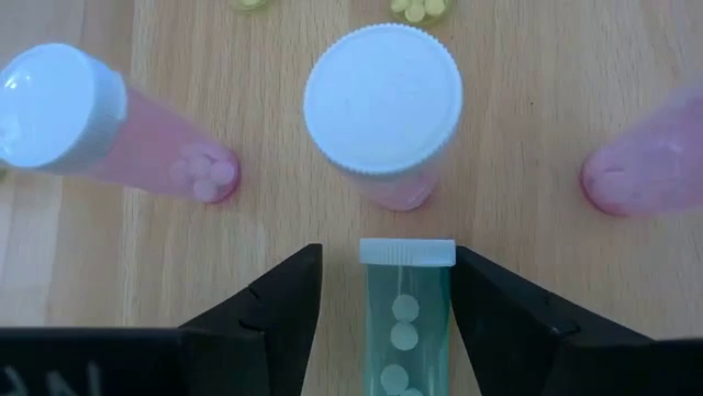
Camera distance of the surface at <673, 328>? A rough figure will do. Answer in a sentence.
The camera is separated from the surface at <673, 328> by 10cm.
What's the z-distance of the greenish bottle at <405, 319> from the camera? A rough figure will do. Answer in a sentence.
Relative to the camera, the greenish bottle at <405, 319> sits at a depth of 9cm.
Which is the more distant of the surface at <90, 144> and the surface at <40, 370>? Answer in a sentence.
Between the surface at <90, 144> and the surface at <40, 370>, the one lying at greater depth is the surface at <90, 144>.
Could you estimate how far the pink bottle at <383, 110> is from the camera? A rough figure will do. Answer in a sentence.
The estimated depth of the pink bottle at <383, 110> from the camera is 6cm.
quick q: the surface at <446, 237> farther from cam than the surface at <482, 279>?
Yes
Depth estimate for the surface at <315, 231>, please. A rough figure will do. Answer in a sentence.
The camera is separated from the surface at <315, 231> by 12cm.
